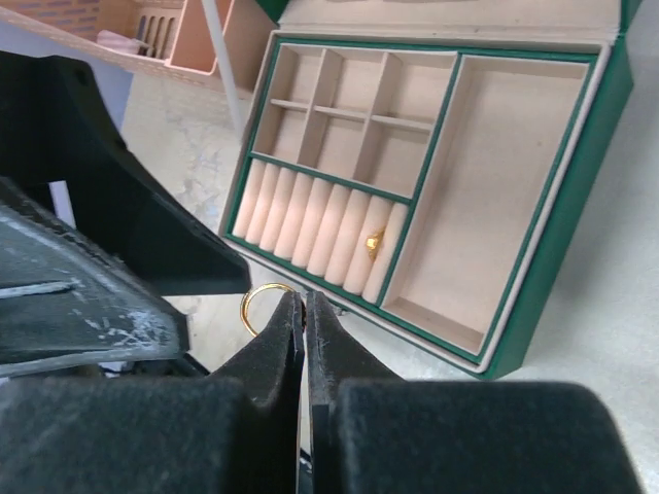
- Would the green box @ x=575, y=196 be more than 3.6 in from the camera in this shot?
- Yes
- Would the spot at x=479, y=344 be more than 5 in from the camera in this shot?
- Yes
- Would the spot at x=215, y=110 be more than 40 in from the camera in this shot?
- No
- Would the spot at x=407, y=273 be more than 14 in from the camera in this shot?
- No
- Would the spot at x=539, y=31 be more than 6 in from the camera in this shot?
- Yes
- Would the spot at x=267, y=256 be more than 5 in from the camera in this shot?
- Yes
